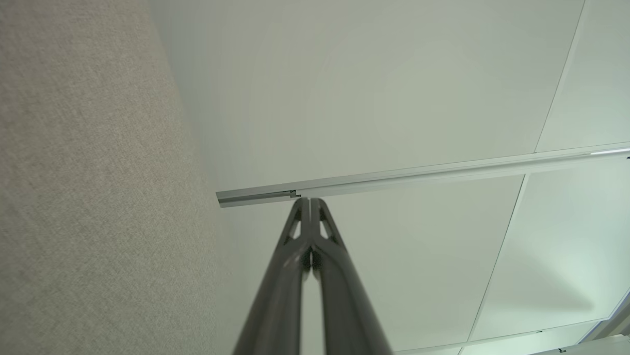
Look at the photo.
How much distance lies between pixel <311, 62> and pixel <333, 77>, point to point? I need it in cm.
6.3cm
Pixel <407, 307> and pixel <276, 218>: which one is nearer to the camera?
Pixel <276, 218>
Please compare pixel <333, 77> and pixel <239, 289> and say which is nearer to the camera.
Pixel <239, 289>
